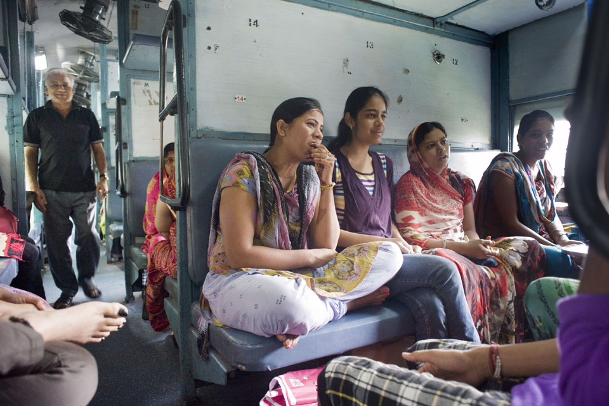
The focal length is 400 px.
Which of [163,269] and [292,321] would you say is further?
[163,269]

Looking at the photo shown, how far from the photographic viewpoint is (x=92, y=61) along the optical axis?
879 centimetres

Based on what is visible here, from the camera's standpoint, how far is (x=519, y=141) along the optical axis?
2.89 metres

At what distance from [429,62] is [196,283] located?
2376 millimetres

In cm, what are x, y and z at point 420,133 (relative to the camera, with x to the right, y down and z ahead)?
(75, -45, 260)

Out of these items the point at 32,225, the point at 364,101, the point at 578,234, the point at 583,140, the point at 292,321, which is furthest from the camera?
the point at 32,225

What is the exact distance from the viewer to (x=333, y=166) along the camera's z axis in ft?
6.81

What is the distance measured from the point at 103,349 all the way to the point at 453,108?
9.96 ft

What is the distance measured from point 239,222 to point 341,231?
2.24 feet

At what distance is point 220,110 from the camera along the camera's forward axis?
2.14m

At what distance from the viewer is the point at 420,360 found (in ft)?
3.25

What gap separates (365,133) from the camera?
7.59 ft

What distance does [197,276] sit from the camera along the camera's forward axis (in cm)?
188

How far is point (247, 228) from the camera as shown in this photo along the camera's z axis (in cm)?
161

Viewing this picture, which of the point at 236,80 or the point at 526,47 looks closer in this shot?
the point at 236,80

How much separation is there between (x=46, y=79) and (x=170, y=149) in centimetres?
142

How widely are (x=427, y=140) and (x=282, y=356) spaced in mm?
1699

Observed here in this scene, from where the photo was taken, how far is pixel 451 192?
252 centimetres

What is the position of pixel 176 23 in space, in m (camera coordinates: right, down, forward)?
(-0.57, -0.80, 1.80)

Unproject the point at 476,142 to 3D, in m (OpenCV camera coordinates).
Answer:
(1.46, -0.52, 3.44)

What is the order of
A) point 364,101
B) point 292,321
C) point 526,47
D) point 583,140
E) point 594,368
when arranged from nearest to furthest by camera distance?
1. point 583,140
2. point 594,368
3. point 292,321
4. point 364,101
5. point 526,47

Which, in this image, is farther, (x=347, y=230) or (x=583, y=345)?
(x=347, y=230)

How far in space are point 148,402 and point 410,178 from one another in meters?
1.85
